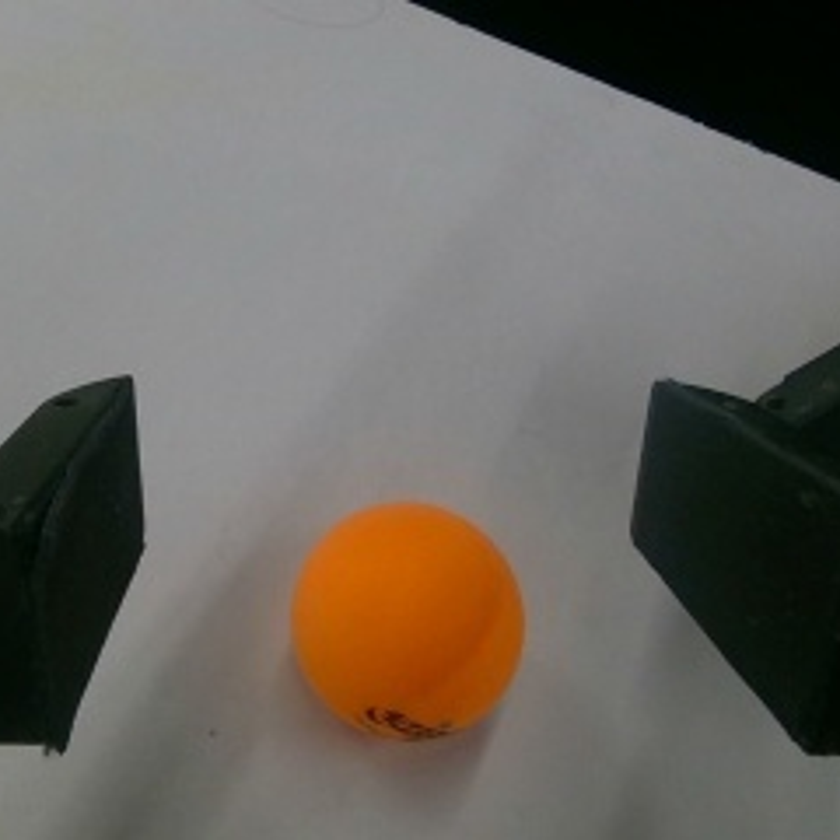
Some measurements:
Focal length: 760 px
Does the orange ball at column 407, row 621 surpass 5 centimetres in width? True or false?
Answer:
false
